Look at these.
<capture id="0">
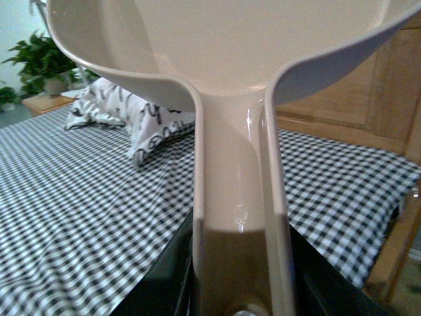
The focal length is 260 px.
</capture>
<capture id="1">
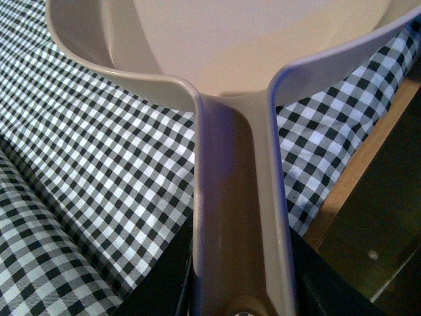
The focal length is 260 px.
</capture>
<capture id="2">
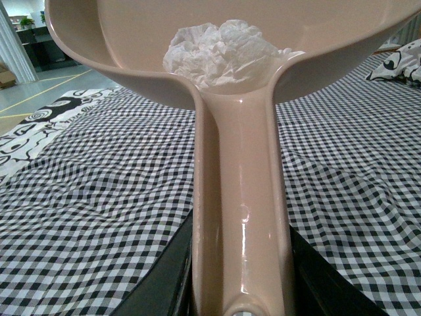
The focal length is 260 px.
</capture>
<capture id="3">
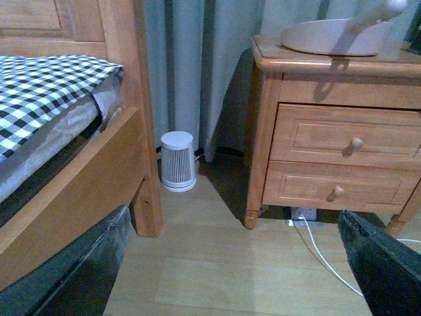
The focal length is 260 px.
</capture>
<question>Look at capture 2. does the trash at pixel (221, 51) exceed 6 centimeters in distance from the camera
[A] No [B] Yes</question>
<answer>[B] Yes</answer>
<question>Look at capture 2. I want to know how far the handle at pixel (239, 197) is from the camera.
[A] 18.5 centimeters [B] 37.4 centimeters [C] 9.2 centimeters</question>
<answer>[C] 9.2 centimeters</answer>
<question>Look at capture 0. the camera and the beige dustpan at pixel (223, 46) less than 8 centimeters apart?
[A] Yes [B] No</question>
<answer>[B] No</answer>
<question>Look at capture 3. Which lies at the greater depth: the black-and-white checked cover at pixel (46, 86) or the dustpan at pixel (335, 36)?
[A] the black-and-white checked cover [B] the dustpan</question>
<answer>[B] the dustpan</answer>
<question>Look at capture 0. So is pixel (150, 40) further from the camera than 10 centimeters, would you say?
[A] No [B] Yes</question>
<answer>[B] Yes</answer>
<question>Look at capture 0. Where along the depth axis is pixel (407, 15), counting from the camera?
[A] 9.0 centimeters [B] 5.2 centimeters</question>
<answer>[A] 9.0 centimeters</answer>
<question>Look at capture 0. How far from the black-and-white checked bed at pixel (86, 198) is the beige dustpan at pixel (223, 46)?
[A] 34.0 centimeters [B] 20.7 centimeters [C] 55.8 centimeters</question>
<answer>[C] 55.8 centimeters</answer>
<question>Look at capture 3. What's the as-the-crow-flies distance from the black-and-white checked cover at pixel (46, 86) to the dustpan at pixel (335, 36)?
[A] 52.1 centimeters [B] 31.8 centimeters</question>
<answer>[A] 52.1 centimeters</answer>
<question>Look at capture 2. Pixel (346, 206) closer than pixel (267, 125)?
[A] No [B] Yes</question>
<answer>[A] No</answer>
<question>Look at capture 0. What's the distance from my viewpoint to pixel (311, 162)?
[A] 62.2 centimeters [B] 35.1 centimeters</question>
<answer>[A] 62.2 centimeters</answer>
